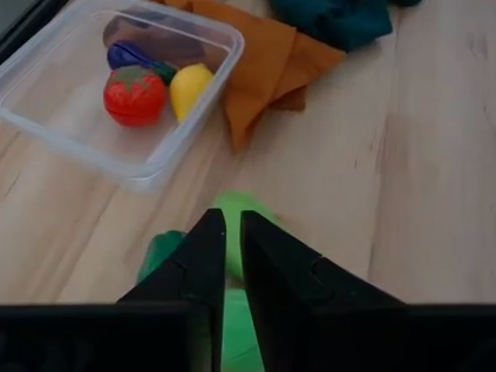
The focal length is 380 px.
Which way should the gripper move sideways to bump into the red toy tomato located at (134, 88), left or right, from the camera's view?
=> left
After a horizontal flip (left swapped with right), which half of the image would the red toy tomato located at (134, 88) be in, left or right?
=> right
